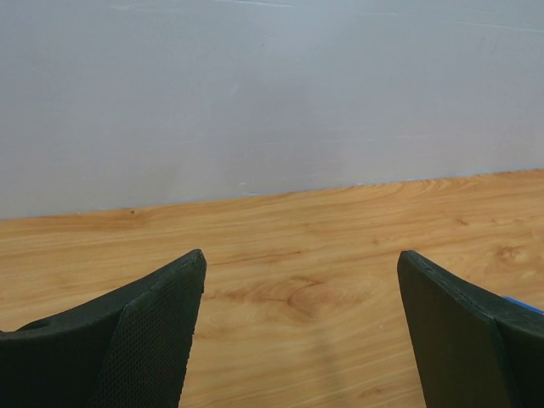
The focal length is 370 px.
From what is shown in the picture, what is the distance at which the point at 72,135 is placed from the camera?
35.5cm

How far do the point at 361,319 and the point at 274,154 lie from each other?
8.27 inches

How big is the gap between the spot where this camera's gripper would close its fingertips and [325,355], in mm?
244

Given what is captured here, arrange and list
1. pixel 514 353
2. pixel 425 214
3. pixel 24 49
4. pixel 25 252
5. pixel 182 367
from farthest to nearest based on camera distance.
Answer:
pixel 425 214 → pixel 25 252 → pixel 24 49 → pixel 182 367 → pixel 514 353

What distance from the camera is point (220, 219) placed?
1.464 feet

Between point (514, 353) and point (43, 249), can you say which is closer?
point (514, 353)

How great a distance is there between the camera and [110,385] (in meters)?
0.07

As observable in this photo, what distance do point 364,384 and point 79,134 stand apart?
355mm

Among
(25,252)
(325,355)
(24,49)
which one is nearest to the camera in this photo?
(24,49)

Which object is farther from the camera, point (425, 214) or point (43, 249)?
point (425, 214)

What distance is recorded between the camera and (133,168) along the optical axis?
0.40 metres

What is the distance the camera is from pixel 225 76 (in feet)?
1.14

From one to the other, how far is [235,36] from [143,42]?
0.08m

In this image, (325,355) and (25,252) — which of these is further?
(25,252)

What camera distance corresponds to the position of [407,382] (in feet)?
1.13

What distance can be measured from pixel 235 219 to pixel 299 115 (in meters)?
0.15

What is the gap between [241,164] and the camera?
0.43 meters

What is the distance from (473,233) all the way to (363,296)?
0.689ft

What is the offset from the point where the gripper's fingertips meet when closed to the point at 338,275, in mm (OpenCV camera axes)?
(64, 62, 267)

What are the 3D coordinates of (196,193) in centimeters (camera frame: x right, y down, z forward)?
(-8.9, -1.3, 45.2)

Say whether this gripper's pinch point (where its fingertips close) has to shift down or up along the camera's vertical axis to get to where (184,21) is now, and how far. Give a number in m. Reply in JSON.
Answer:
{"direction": "up", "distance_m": 0.167}

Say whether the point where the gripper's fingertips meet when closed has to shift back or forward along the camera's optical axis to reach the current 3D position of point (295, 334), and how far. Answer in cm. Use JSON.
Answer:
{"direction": "forward", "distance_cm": 21.5}

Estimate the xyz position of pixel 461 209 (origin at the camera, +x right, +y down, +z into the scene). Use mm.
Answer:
(282, 8, 520)

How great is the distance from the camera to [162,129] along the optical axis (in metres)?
0.37

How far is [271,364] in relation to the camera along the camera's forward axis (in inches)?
13.43

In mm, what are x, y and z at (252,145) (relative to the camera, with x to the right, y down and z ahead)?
(-20, -66, 418)

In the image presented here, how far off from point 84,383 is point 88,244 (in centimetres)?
37.2
